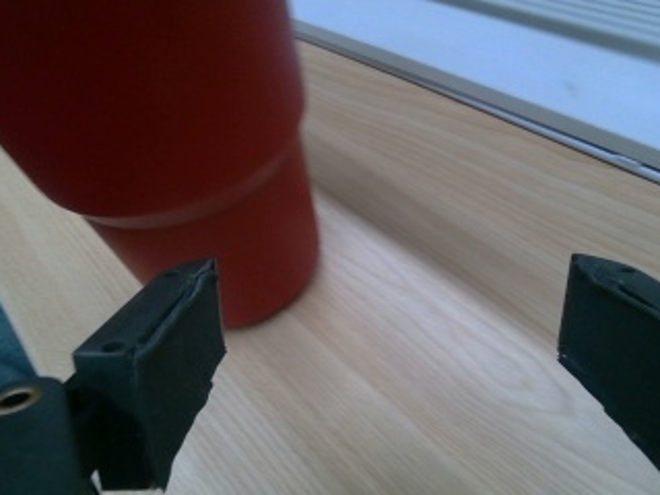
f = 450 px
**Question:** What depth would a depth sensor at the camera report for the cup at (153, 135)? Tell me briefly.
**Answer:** Depth: 0.108 m.

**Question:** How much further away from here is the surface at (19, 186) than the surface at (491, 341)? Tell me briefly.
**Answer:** Around 0.096 m, I think.

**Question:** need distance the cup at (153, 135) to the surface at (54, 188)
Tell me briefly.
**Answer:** Just about 0.033 m.

